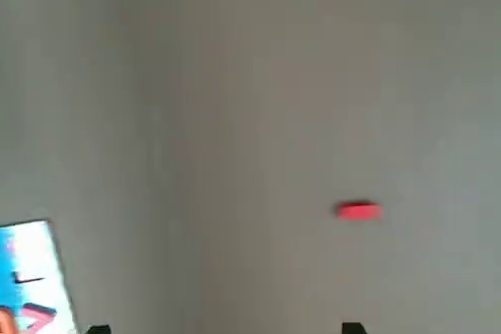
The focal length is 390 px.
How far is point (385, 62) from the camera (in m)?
0.35
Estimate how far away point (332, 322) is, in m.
0.40
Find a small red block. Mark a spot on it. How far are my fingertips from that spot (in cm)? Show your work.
Where the fingertips would meet: at (230, 326), depth ≈ 15.6 cm
Small red block: at (353, 211), depth ≈ 36.8 cm
Ahead = object depth - fingertip depth = 36.8 - 15.6 = 21.2 cm
Right of the fingertips ≈ 10.4 cm
Down from the fingertips ≈ -3.3 cm
Distance = √(ahead² + right² + down²) = √(21.2² + 10.4² + (-3.3)²) = 23.8 cm
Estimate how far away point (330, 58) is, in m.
0.35
